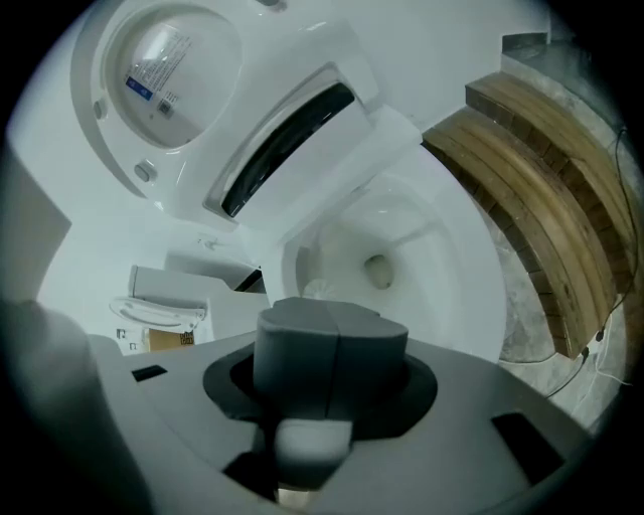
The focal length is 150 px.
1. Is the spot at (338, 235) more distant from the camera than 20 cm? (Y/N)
Y
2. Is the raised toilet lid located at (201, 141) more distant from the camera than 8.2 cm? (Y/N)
Y
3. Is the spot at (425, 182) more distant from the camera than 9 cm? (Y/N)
Y
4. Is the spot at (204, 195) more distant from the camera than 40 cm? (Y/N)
N
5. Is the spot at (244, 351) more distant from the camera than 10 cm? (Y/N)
N
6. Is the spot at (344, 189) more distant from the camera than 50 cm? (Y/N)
N
